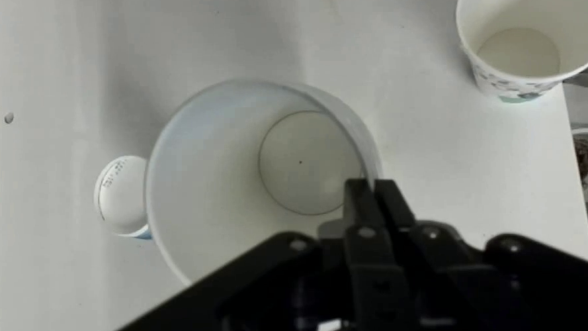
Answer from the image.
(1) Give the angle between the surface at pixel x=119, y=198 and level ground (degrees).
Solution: 4
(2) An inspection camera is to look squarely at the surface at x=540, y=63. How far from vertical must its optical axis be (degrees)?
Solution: 2
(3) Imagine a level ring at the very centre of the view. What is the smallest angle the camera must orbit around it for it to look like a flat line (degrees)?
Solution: 71
